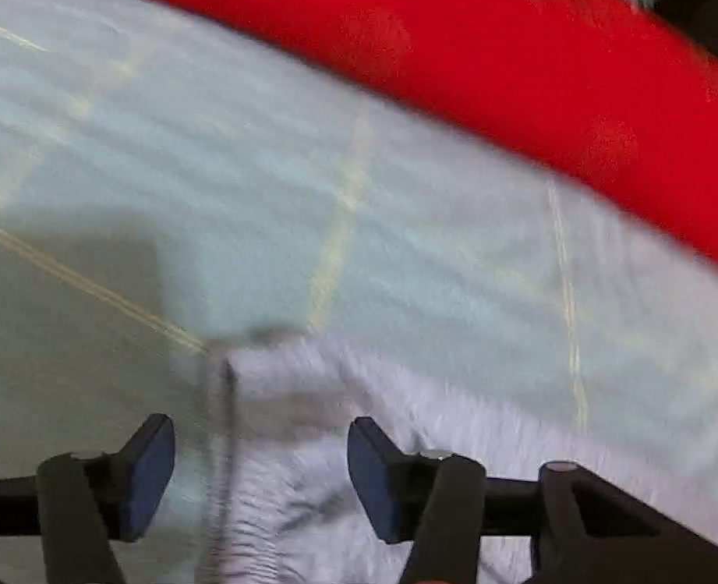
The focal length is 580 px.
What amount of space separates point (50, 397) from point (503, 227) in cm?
28.3

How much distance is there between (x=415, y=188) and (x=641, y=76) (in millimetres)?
254

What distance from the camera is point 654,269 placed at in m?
0.428

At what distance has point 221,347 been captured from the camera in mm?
221

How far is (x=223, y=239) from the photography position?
0.836 feet

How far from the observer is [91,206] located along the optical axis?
23.4cm

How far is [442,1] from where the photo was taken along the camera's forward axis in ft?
1.200

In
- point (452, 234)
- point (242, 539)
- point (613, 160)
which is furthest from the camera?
point (613, 160)

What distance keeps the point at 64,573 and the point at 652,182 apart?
1.521ft

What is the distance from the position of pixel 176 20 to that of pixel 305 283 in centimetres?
23.6

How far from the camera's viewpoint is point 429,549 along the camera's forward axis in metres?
0.074

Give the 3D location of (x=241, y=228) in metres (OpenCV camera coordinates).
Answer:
(-0.054, -0.029, 0.264)

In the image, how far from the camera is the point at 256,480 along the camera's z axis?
0.599ft

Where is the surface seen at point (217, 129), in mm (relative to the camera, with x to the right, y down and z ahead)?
(-76, -89, 303)

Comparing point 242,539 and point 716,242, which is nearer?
point 242,539

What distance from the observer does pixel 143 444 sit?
4.23 inches

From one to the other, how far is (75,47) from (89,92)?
5.0 centimetres

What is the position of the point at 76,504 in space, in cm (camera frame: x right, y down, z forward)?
(-4.2, 3.3, 7.6)

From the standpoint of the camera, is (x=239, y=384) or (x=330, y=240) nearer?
(x=239, y=384)

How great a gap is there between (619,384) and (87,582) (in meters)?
0.323

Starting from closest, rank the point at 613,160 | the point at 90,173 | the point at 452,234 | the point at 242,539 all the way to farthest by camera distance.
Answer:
1. the point at 242,539
2. the point at 90,173
3. the point at 452,234
4. the point at 613,160

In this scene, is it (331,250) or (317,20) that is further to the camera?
(317,20)

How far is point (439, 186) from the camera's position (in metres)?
0.361
